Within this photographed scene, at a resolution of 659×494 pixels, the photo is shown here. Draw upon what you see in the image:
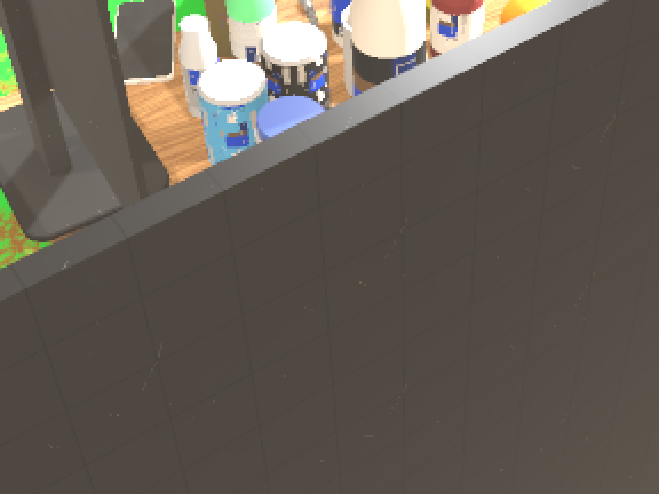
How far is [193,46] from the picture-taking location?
1359mm

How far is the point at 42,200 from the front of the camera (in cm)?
134.3

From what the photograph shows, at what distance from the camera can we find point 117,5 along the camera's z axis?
1583 mm

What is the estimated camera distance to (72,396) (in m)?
0.704

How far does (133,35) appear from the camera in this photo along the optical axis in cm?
152.6

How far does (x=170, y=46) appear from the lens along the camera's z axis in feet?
4.946

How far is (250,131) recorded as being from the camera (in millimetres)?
1320

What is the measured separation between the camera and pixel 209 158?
1375 millimetres

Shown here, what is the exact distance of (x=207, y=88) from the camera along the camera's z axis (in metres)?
1.301
